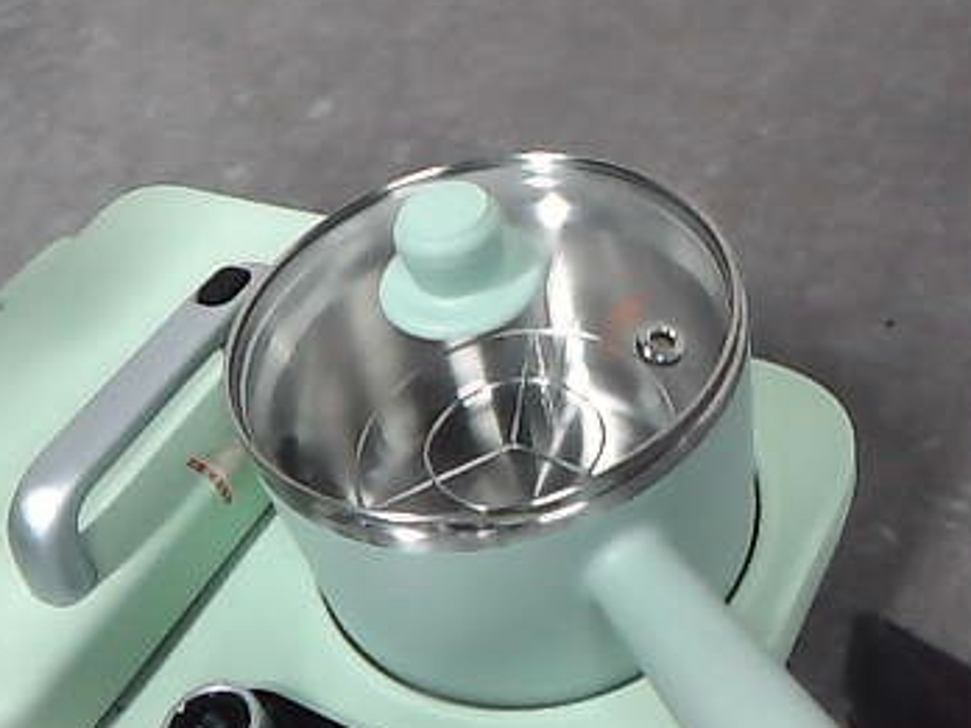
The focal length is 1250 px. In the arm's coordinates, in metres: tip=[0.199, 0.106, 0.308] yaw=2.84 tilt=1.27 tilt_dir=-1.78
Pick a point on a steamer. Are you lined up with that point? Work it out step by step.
Steamer: pixel (503, 436)
Going straight down, the gripper lands: below the picture
Error right in the picture ~ -0.017 m
Error up in the picture ~ 0.209 m
Picture right, in the arm's axes = (cos(yaw), sin(yaw)) = (cos(2.84), sin(2.84)) = (-0.955, 0.297)
Picture up, in the arm's axes = (-sin(yaw), cos(yaw)) = (-0.297, -0.955)
Move = error right * picture right + error up * picture up = -0.017 * (-0.955, 0.297) + 0.209 * (-0.297, -0.955) = (-0.046, -0.205) m
Goal = tip + move = (0.199, 0.106) + (-0.046, -0.205) = (0.153, -0.099) m
Distance to move = sqrt((-0.046)**2 + (-0.205)**2) = 0.210 m
Lined up (within 0.02 m)? 0.210 >= 0.02, so no
